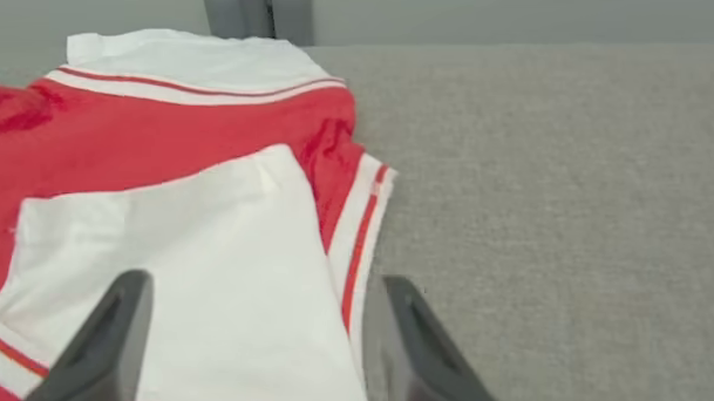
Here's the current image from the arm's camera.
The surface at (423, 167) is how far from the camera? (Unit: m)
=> 0.255 metres.
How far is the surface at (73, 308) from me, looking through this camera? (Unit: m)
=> 0.193 metres.
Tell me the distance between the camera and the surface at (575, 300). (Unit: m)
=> 0.212 metres.
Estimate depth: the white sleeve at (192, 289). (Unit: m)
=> 0.201 metres.
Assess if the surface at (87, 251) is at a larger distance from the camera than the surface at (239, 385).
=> Yes.
